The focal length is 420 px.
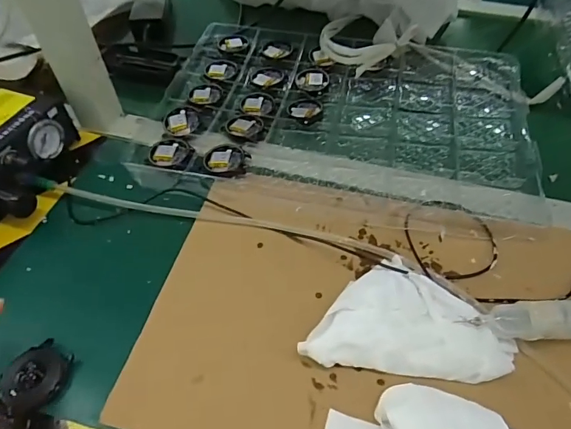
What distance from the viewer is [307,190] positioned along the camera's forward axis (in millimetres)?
437

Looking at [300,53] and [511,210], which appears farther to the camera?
[300,53]

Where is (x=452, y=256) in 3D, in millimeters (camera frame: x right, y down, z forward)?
(157, 39, 390)

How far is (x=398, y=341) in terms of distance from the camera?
0.32 metres

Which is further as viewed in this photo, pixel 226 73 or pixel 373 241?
pixel 226 73

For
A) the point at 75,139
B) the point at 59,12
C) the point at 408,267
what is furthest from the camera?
the point at 75,139

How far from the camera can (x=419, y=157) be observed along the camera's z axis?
475mm

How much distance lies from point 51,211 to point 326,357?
0.32 meters

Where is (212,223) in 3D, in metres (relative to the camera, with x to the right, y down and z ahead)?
(-0.071, 0.009, 0.411)

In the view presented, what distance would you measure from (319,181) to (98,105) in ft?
0.89

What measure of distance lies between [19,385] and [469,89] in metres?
0.59

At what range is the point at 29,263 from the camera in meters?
0.40

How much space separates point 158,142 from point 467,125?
0.37 m

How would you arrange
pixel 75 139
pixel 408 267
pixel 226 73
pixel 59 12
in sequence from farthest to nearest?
pixel 226 73, pixel 75 139, pixel 59 12, pixel 408 267

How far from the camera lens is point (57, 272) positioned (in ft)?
1.30

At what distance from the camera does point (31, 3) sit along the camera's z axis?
39.6 centimetres

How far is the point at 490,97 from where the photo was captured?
1.746ft

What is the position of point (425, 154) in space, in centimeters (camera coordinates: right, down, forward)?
(16.0, -6.8, 47.5)

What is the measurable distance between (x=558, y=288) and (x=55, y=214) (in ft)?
1.58

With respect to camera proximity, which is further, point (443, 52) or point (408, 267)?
point (443, 52)

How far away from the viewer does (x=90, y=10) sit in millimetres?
547

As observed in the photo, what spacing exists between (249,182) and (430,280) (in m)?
0.21

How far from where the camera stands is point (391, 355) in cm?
31.7
